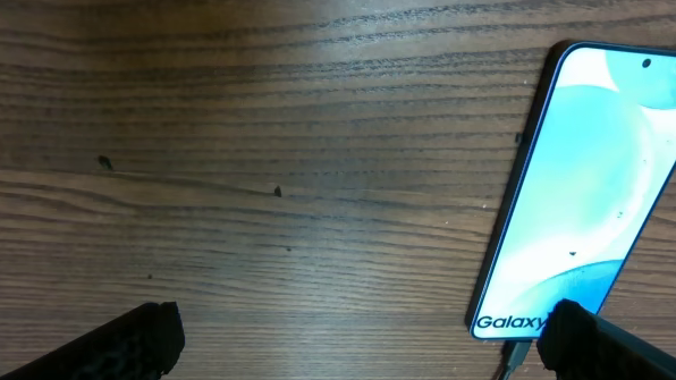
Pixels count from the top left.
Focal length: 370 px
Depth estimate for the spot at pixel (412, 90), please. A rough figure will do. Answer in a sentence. It's 6 inches away.
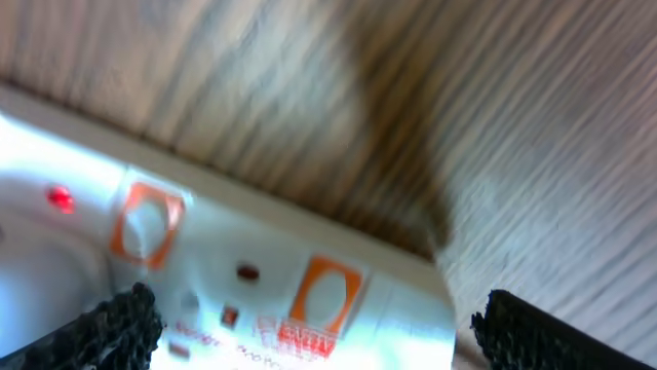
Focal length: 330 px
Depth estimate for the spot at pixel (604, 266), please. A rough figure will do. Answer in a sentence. It's 4 inches away.
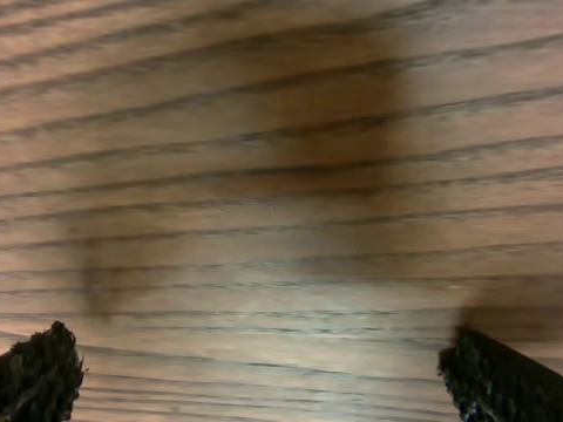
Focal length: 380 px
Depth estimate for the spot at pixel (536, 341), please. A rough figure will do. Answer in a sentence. It's 4 inches away.
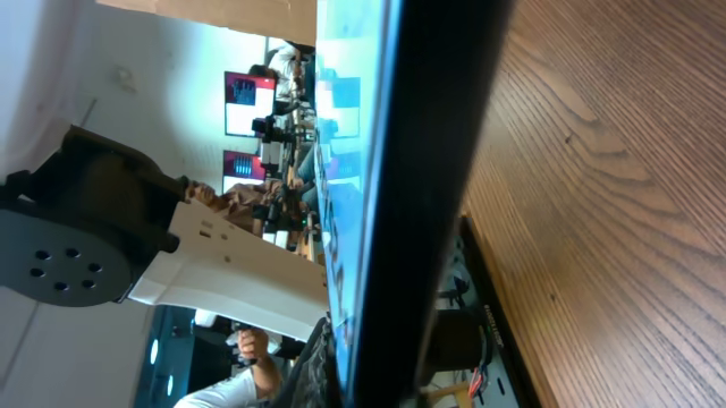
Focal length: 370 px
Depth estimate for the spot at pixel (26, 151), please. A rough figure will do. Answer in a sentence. It's 7 inches away.
